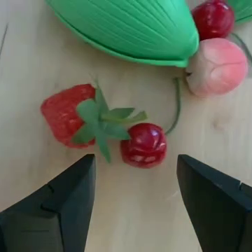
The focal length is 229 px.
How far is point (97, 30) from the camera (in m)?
0.105
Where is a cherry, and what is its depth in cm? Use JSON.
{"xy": [143, 145], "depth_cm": 11.3}
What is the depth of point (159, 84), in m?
0.135
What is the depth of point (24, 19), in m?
0.128
